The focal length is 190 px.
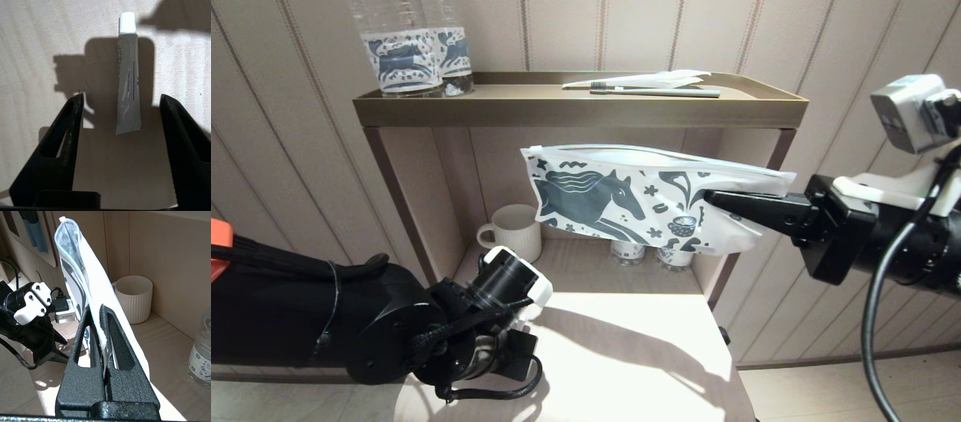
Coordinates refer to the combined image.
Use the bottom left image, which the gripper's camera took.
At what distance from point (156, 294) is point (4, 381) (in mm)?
1285

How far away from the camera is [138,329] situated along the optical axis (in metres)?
0.50

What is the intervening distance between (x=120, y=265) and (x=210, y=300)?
0.860 feet

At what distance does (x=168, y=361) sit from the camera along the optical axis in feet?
1.38

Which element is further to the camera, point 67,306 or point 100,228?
point 100,228

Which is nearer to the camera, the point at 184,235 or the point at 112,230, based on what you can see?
the point at 184,235

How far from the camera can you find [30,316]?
0.27 meters

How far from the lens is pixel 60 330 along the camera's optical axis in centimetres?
51.8

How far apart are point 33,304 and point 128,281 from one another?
305 millimetres

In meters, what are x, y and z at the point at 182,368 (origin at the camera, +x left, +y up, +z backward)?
(-0.156, -0.106, -0.408)

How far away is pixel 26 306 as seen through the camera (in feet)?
0.85

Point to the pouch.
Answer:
(81, 278)

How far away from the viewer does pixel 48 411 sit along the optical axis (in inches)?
14.12

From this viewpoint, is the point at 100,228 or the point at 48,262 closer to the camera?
the point at 100,228

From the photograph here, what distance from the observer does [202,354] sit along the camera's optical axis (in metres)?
0.33

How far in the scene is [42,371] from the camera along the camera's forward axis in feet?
1.39

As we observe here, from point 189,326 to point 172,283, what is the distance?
4.11 inches

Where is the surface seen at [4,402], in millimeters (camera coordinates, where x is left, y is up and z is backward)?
(666, -570, -1168)
